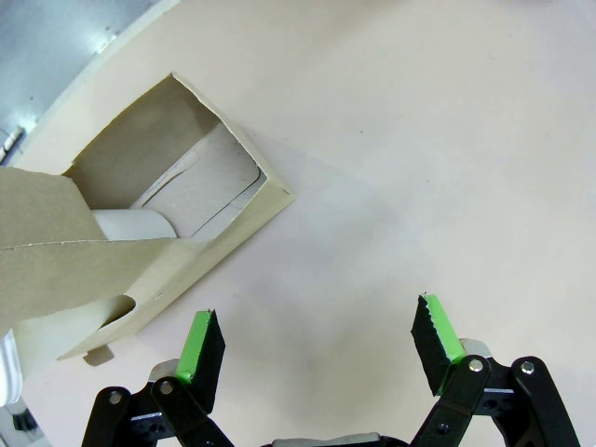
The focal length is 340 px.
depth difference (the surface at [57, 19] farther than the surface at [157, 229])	1219 millimeters.
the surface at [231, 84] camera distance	252 millimeters.
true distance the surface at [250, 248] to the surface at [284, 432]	148 millimeters.
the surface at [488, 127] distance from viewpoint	223 millimeters.
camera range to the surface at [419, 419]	219 millimeters.
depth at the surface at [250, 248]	243 millimeters.
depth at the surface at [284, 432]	232 millimeters.
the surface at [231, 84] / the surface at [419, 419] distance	302 millimeters.
